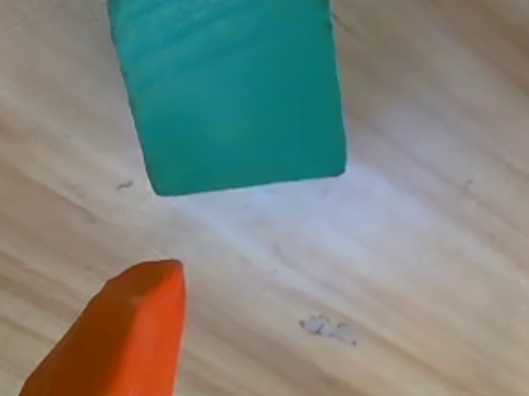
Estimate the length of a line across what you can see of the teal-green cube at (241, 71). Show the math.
True size ≈ 4.0 cm
Opposite edges: (126, 86), (334, 60)
Size in the image = sqrt((334 - 126)^2 + (86 - 60)^2) = 210 px
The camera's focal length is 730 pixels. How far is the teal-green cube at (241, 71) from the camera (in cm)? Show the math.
Distance = focal length * true size / size in the image = 730 * 4.0 / 210 = 13.9 cm
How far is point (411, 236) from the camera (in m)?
0.201
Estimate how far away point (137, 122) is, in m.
0.141
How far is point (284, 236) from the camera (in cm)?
19.9
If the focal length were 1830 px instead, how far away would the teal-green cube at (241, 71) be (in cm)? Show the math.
Distance = focal length * true size / size in the image = 1830 * 4.0 / 210 = 34.9 cm
